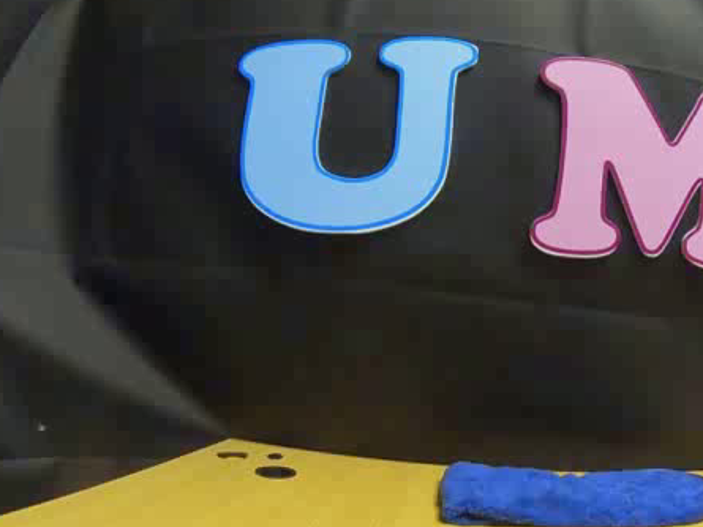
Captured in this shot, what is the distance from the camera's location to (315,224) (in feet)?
2.098

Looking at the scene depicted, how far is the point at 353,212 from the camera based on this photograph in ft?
2.080

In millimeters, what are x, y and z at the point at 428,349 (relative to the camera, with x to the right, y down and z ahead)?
(100, 127, 637)

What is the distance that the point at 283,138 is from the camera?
650mm

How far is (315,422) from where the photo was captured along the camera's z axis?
0.680m

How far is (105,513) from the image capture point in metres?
0.375

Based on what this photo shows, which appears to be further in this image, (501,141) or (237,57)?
(237,57)

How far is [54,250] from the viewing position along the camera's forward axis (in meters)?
0.696

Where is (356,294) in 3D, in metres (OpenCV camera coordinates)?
(0.006, 0.045, 0.652)

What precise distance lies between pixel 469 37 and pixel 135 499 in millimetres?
764

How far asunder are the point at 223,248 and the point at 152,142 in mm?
223

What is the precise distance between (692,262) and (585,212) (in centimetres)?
17.0

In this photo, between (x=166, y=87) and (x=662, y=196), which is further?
(x=166, y=87)

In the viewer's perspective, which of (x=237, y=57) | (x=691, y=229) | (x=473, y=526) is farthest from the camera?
(x=237, y=57)

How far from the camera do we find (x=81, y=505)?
383 millimetres

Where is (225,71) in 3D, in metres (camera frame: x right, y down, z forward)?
(-0.200, -0.325, 0.686)

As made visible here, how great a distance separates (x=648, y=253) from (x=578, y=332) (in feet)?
0.502

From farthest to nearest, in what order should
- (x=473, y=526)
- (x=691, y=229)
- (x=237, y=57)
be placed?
(x=237, y=57)
(x=691, y=229)
(x=473, y=526)

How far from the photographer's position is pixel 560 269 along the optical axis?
598mm

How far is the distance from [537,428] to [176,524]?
1.561 feet

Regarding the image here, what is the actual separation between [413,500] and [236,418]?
1.044 ft

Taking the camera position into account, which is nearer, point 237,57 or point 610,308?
point 610,308

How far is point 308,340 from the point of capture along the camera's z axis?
66.9 centimetres
